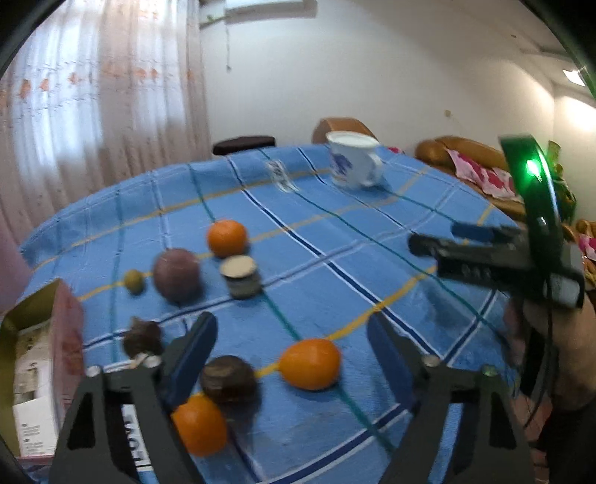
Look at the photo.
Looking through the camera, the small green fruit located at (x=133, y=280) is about 0.197 m away.
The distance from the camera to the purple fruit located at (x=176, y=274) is 0.177 m.
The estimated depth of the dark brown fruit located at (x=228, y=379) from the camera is 0.119 m.
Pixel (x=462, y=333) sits 0.153 m from the camera.
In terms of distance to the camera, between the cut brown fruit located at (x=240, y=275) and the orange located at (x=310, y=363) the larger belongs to the cut brown fruit.
